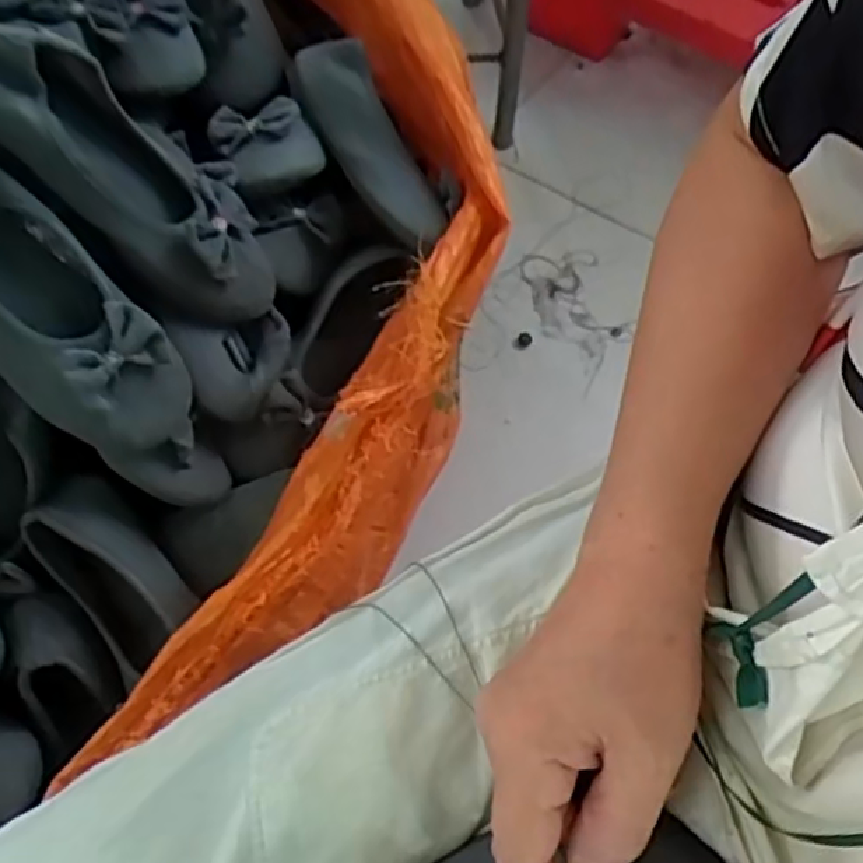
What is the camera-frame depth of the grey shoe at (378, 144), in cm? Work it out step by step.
Opposite edges: (314, 44), (419, 250)
True size across the line of sight ≈ 19.2 cm
Apparent size = √((419 − 314)² + (250 − 44)²) = 231 px
Focal length ≈ 840 px
Depth = focal length × true size ÷ apparent size = 840 × 19.2 ÷ 231 = 69.8 cm
